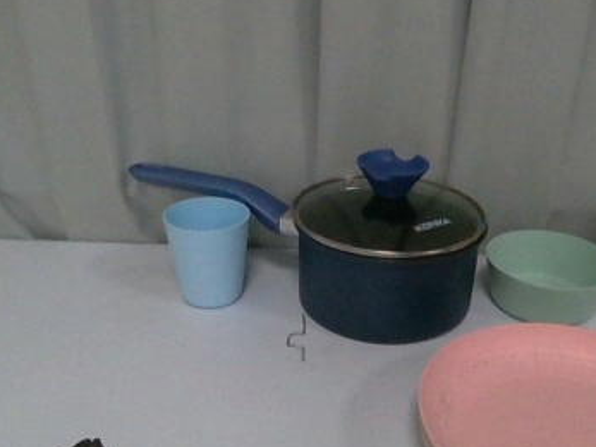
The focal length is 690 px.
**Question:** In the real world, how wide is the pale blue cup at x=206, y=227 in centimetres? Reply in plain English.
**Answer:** 6.2 cm, roughly.

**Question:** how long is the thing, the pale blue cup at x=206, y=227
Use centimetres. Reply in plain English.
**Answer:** It's 10.2 cm long.

